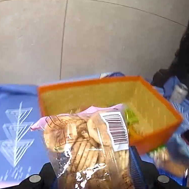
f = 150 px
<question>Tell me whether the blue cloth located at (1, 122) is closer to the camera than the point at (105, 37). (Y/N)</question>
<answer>Y.</answer>
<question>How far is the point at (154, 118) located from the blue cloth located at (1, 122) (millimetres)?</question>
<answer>Looks like 480 millimetres.</answer>
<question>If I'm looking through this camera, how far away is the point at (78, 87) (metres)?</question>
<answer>Depth: 0.429 metres.</answer>
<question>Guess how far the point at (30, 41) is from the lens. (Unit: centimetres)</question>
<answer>Around 44.1 centimetres.</answer>
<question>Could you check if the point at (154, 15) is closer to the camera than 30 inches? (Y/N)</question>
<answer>Y.</answer>
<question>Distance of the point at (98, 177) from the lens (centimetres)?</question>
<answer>The point at (98, 177) sits about 8.5 centimetres away.</answer>
